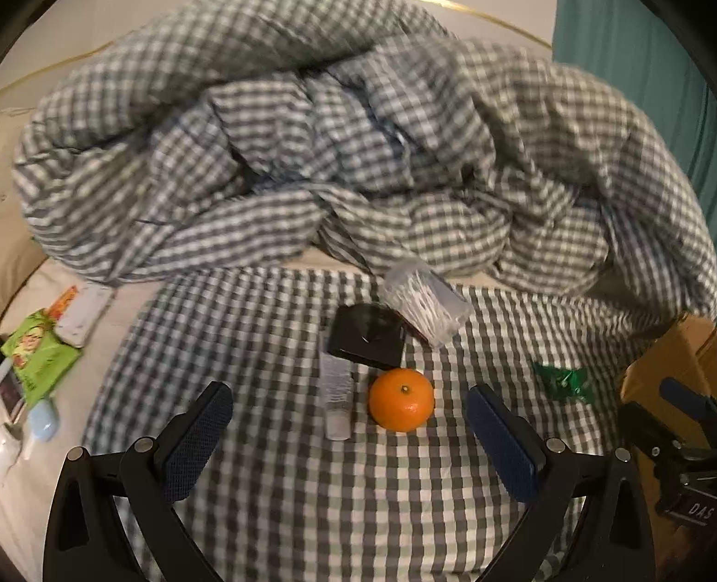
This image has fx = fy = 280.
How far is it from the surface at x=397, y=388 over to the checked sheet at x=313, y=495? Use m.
0.110
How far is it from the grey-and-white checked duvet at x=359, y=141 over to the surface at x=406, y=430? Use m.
0.293
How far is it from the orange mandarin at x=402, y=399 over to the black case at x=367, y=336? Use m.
0.068
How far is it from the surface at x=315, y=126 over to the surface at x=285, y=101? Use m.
0.052
